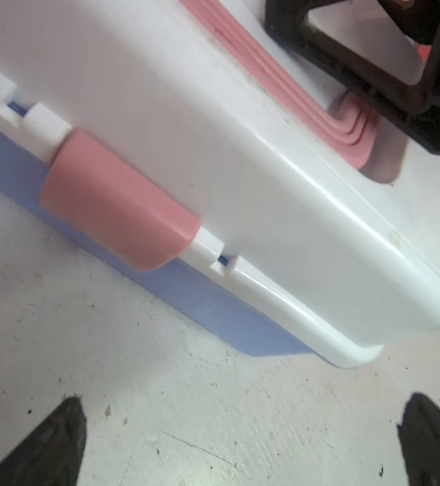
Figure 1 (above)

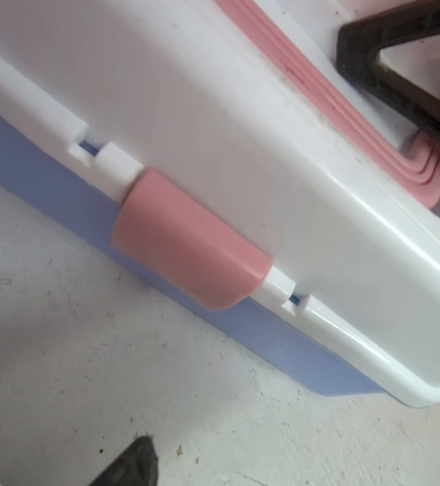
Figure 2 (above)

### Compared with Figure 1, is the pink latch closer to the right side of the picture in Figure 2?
yes

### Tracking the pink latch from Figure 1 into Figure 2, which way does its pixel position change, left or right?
right

